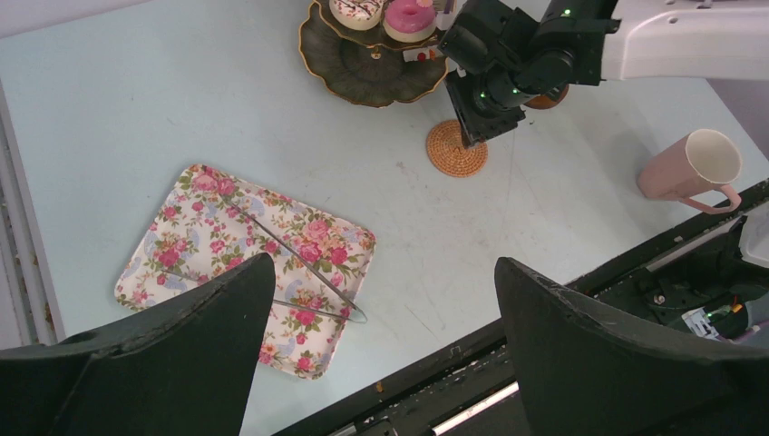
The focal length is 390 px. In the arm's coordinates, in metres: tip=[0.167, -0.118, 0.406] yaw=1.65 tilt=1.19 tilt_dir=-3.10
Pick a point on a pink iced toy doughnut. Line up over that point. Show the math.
Pink iced toy doughnut: at (409, 18)
Going straight down, the gripper lands at: (359, 319)
Offset right in the picture ~ 0.054 m
Offset up in the picture ~ 0.363 m
Picture right, in the arm's axes = (cos(yaw), sin(yaw)) = (cos(1.65), sin(1.65)) = (-0.079, 0.997)
Picture up, in the arm's axes = (-sin(yaw), cos(yaw)) = (-0.997, -0.079)
Move = offset right * picture right + offset up * picture up = 0.054 * (-0.079, 0.997) + 0.363 * (-0.997, -0.079) = (-0.366, 0.025) m
Goal = tip + move = (0.167, -0.118) + (-0.366, 0.025) = (-0.199, -0.093) m
Distance to move = sqrt((-0.366)**2 + 0.025**2) = 0.367 m
Lined up already (within 0.02 m)? 0.367 >= 0.02, so no
